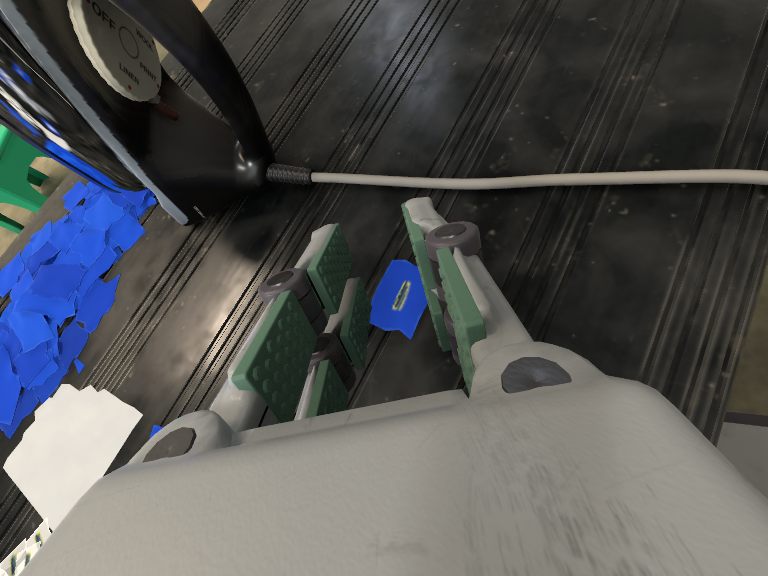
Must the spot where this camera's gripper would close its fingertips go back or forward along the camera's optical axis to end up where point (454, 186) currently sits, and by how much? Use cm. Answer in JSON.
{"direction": "forward", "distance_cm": 7.5}

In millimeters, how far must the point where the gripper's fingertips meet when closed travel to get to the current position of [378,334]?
71

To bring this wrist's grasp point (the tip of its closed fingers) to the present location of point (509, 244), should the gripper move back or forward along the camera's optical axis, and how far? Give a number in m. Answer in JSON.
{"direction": "forward", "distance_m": 0.059}

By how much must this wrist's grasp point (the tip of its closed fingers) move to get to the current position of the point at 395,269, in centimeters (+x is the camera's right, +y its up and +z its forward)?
(0.7, 0.8, 7.2)

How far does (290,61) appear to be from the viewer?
30.4 cm

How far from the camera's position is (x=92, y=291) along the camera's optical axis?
26.3 cm

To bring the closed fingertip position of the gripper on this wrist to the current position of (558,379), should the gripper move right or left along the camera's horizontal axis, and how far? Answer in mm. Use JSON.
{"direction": "right", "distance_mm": 21}

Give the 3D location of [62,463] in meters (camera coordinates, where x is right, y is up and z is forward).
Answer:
(-0.241, -0.131, 0.215)

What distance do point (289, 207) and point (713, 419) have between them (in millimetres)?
291

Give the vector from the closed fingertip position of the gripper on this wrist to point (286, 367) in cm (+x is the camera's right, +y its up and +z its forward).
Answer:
(-2.5, -2.5, -5.7)

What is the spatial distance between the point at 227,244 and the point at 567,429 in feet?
0.882

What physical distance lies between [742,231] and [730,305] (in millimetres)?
46

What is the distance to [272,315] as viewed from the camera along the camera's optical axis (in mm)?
76

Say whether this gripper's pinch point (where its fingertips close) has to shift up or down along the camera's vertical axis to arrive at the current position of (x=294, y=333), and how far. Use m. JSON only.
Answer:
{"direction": "down", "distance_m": 0.018}

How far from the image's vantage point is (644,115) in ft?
0.637

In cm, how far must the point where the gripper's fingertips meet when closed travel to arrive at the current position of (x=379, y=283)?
7.1

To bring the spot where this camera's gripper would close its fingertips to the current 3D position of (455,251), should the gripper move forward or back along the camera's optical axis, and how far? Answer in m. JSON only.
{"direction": "back", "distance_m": 0.053}

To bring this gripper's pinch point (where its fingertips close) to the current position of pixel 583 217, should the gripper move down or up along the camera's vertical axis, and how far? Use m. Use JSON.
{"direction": "up", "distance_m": 0.040}

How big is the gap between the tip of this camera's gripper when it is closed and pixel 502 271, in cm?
9.3

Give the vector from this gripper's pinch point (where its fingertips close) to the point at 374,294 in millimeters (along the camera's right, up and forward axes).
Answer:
(-7, -9, 70)
